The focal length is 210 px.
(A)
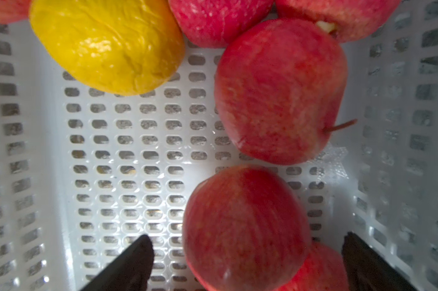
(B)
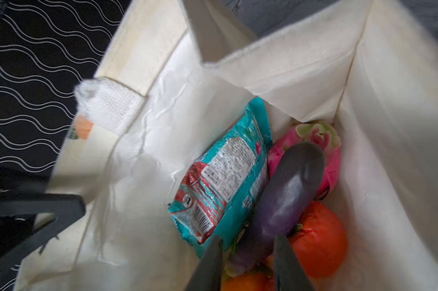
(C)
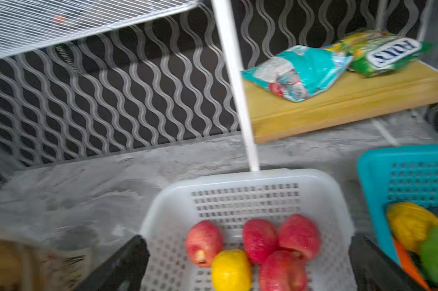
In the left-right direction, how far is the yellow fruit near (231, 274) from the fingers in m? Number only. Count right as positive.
-0.020
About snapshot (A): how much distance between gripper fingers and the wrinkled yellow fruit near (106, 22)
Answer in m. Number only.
0.102
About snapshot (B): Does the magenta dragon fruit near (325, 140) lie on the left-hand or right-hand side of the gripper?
right
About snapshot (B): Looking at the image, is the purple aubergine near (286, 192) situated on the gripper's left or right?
right
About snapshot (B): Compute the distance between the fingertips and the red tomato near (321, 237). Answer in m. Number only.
0.145
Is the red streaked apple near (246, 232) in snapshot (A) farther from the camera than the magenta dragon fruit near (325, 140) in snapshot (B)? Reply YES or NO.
NO
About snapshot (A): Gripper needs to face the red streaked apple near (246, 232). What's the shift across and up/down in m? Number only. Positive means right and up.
0.000, 0.016
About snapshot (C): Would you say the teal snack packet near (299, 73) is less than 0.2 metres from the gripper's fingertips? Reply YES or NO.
NO
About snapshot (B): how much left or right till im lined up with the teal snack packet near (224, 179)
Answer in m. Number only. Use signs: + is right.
-0.024
